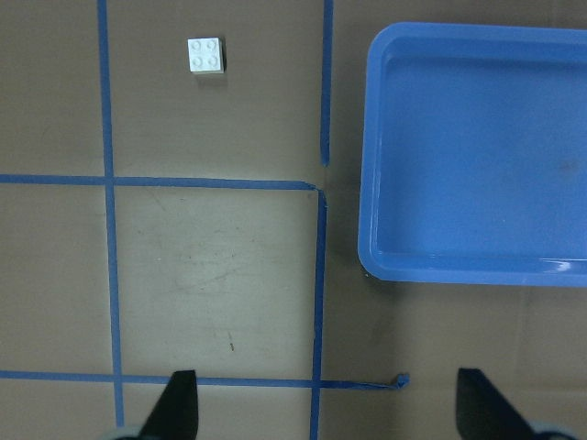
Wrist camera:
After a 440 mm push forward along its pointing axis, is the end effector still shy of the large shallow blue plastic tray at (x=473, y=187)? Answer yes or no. no
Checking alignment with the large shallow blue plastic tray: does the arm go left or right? right
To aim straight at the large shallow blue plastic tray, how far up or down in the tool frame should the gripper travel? 60 mm up
